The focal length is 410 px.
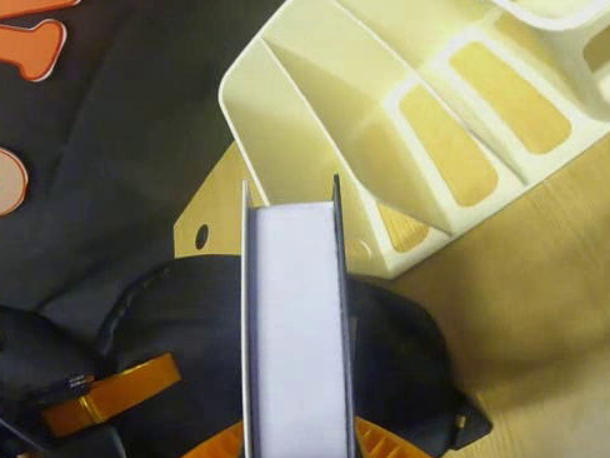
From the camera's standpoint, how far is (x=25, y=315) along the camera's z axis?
38.87 inches

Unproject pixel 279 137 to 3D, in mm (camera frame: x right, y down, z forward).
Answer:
(-28, -117, 441)

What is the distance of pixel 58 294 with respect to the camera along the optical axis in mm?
1088

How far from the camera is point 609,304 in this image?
22.0 centimetres

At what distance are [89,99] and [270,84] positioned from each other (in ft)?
1.174

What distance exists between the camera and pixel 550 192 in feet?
0.922

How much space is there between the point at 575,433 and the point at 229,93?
483mm

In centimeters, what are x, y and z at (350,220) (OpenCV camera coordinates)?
(4.7, -1.0, 41.7)

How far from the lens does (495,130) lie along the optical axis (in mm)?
339

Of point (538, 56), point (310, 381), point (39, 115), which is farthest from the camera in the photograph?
point (39, 115)

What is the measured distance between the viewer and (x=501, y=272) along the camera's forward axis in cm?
29.9

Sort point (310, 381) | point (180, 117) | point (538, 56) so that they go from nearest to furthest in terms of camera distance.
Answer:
point (310, 381), point (538, 56), point (180, 117)

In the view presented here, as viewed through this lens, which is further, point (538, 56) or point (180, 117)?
point (180, 117)

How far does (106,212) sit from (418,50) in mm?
753

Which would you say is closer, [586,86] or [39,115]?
[586,86]

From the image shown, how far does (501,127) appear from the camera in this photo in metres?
0.336

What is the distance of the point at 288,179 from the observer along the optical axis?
1.290 feet

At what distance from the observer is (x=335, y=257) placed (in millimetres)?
140

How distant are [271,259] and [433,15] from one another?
15.36 inches

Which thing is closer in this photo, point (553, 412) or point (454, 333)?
point (553, 412)

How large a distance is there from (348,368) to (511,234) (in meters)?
0.241

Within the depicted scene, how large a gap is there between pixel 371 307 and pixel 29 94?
2.058ft

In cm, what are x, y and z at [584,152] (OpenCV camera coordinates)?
(22.5, -7.5, 26.3)
